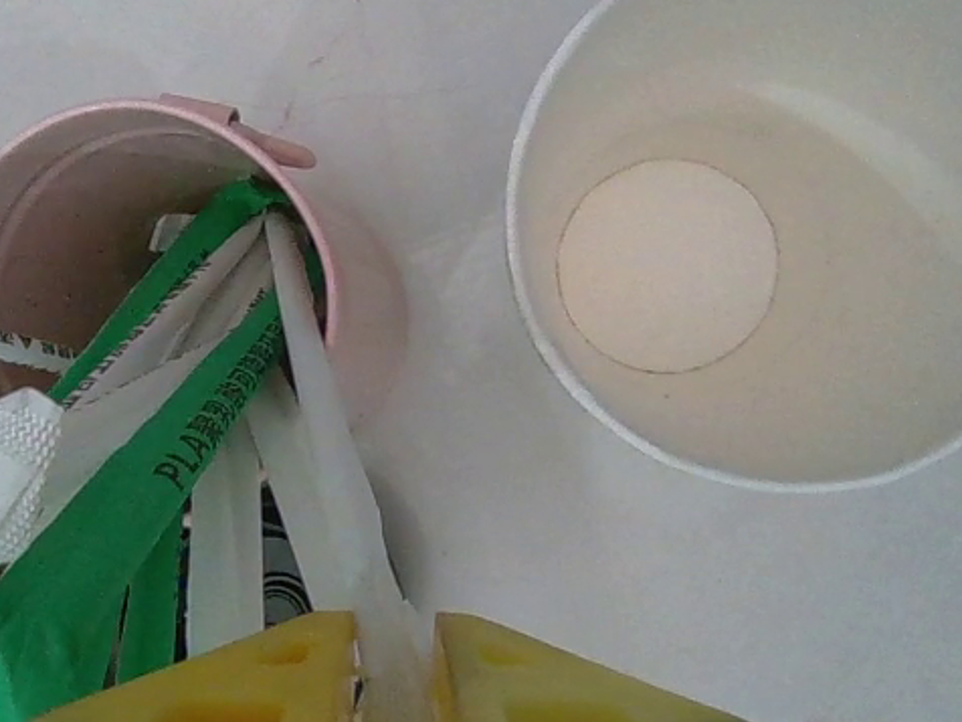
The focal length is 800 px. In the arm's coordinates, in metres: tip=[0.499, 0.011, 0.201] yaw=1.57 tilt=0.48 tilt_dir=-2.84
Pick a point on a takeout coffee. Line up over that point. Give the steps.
Takeout coffee: pixel (762, 215)
Where the gripper would land: (393, 650)
Error right in the picture ≈ 0.082 m
Error up in the picture ≈ 0.076 m
Picture right, in the arm's axes = (cos(yaw), sin(yaw)) = (cos(1.57), sin(1.57)) = (0.001, 1.000)
Picture up, in the arm's axes = (-sin(yaw), cos(yaw)) = (-1.000, 0.001)
Move = error right × picture right + error up × picture up = 0.082 × (0.001, 1.000) + 0.076 × (-1.000, 0.001) = (-0.076, 0.082) m
New position = tip + move = (0.499, 0.011) + (-0.076, 0.082) = (0.423, 0.093) m
Length of the move = √((-0.076)² + 0.082²) = 0.112 m
Lined up to begin with (within 0.02 m)? 0.112 ≥ 0.02, so no
